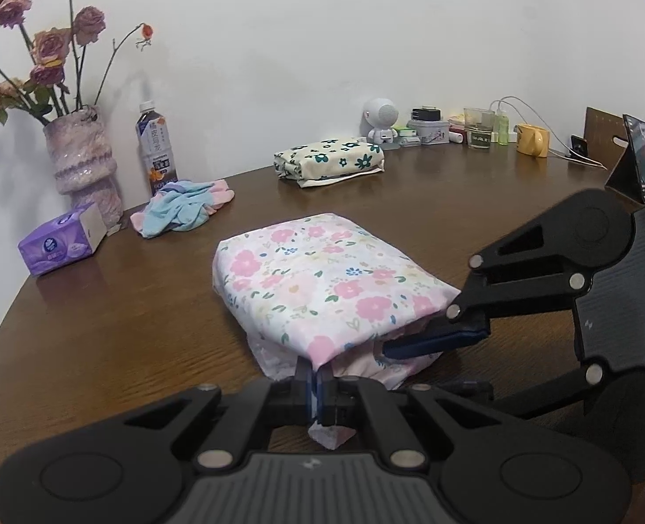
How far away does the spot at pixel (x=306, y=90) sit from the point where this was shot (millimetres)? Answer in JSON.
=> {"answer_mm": 715}
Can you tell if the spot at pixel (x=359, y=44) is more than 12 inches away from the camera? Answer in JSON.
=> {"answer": true}
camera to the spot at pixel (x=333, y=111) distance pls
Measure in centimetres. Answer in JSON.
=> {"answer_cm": 76.5}
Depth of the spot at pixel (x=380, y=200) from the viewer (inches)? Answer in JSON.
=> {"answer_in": 18.6}
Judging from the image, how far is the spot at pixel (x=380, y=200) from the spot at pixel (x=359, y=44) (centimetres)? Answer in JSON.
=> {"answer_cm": 52.9}
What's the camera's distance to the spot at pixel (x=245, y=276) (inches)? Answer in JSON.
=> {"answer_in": 8.5}
